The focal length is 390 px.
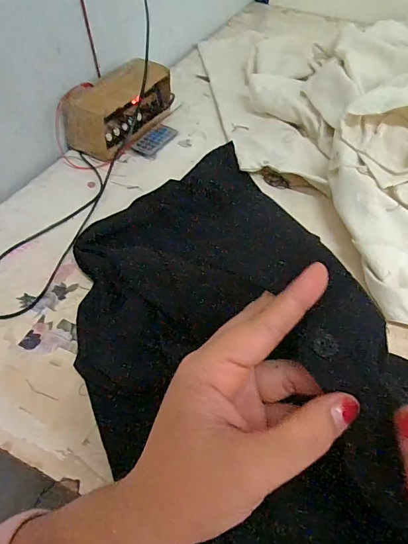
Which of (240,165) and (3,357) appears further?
(240,165)

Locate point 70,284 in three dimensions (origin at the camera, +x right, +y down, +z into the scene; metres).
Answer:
(-0.151, 0.015, 0.445)

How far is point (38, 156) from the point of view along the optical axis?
54.7 cm

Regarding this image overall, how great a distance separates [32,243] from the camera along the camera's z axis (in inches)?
18.76

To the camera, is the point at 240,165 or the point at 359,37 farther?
the point at 359,37

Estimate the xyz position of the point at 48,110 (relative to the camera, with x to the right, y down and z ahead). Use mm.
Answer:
(-214, -223, 542)

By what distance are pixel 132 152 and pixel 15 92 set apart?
17.2 centimetres

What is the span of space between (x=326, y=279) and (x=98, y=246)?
0.995 feet

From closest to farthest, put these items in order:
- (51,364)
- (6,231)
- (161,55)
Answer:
(51,364) → (6,231) → (161,55)

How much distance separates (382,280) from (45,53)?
50.5 centimetres

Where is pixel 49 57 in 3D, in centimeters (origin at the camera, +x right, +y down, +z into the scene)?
(-20.4, -28.3, 51.8)

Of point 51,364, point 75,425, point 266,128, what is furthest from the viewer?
point 266,128

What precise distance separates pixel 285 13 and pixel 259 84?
0.578 m

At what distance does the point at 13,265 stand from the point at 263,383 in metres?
0.361

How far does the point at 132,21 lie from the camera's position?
2.077ft

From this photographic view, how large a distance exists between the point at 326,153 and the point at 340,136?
3.4cm

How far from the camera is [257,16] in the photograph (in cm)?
101.7

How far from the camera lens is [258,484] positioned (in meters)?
0.159

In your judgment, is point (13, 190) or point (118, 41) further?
point (118, 41)

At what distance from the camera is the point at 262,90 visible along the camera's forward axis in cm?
64.0

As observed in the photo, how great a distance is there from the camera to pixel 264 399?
202 millimetres

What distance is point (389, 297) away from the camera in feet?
1.406

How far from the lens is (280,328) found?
18.2 centimetres
